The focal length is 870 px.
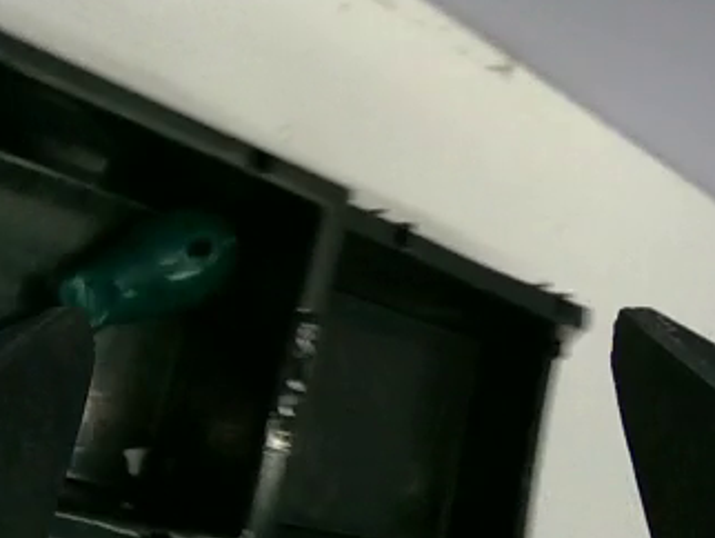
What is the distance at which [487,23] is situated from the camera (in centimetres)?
42.3

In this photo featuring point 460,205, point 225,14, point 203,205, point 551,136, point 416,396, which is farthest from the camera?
point 551,136

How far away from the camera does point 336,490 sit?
0.360m

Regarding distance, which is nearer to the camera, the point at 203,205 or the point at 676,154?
the point at 203,205

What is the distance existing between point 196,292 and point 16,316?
0.058 m

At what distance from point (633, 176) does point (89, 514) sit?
38.4cm

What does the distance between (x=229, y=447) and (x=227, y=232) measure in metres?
0.072

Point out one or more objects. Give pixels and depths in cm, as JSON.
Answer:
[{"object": "tray", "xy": [434, 285], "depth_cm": 32.5}]

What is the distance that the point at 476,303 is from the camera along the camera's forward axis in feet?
1.111

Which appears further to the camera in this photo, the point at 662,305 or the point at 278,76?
the point at 662,305

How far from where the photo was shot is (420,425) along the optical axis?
0.390 m

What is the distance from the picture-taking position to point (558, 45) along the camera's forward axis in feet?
1.413

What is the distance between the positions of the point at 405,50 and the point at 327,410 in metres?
0.169

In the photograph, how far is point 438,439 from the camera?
1.298 ft

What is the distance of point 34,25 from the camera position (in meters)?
0.297

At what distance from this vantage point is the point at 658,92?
17.87 inches

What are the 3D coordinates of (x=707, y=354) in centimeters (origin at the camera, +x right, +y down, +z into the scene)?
(4.7, 1.1, 11.5)

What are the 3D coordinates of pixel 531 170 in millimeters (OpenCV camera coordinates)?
(91, -52, 450)
